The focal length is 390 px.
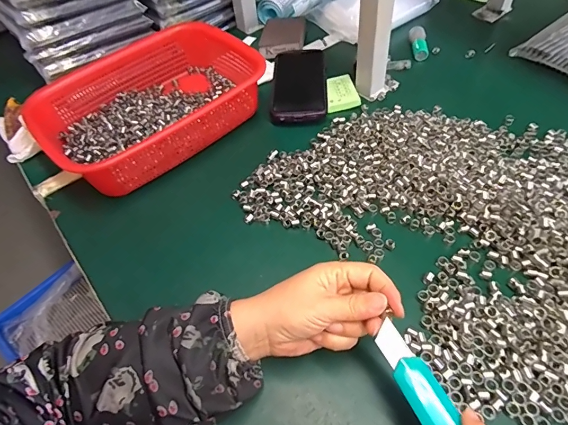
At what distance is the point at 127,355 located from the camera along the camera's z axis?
303 millimetres

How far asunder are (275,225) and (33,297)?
897 millimetres

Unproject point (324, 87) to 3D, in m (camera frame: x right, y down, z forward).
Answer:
(0.058, -0.183, 0.571)

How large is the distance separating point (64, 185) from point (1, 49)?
1.983ft

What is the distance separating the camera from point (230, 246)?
0.513 m

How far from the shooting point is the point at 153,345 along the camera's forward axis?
0.301 metres

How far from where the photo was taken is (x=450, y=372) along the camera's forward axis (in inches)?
12.71

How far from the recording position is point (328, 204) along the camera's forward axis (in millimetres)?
447

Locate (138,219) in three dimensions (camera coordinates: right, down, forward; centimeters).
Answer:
(-18.9, 1.0, 50.7)

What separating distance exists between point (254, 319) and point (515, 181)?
33.1 cm

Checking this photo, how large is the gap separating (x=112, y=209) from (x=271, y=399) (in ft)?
1.046

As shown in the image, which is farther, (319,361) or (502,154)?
(502,154)

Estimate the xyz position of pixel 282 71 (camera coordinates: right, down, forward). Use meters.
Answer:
(-0.003, -0.223, 0.618)

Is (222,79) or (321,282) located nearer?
(321,282)

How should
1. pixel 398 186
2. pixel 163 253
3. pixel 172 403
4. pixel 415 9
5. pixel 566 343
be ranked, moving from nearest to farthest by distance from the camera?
pixel 172 403
pixel 566 343
pixel 398 186
pixel 163 253
pixel 415 9

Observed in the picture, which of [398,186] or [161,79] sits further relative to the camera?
[161,79]

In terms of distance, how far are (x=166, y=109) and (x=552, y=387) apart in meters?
0.531

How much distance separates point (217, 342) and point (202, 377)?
0.027 metres

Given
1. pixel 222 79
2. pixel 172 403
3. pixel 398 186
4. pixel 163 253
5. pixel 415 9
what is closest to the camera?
pixel 172 403

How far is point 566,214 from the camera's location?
1.300 feet

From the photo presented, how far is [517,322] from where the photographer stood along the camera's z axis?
0.338 m

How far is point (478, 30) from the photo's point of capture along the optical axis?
2.241 ft

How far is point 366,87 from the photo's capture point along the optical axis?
22.23 inches
